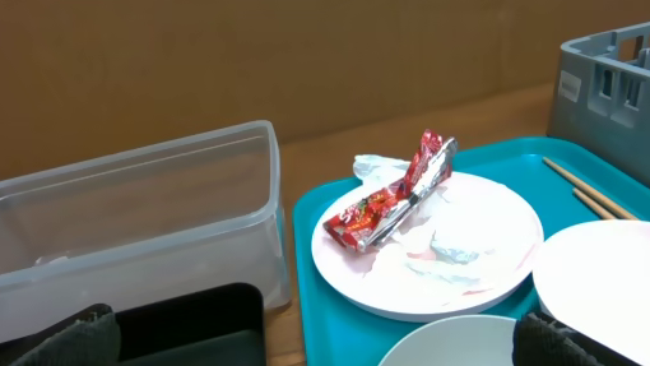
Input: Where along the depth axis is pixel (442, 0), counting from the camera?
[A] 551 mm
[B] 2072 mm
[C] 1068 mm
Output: A
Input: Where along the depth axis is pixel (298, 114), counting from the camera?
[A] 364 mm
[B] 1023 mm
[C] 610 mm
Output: C
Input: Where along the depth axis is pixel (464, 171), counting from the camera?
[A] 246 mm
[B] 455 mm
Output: B
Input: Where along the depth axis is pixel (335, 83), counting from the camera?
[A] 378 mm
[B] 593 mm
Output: B
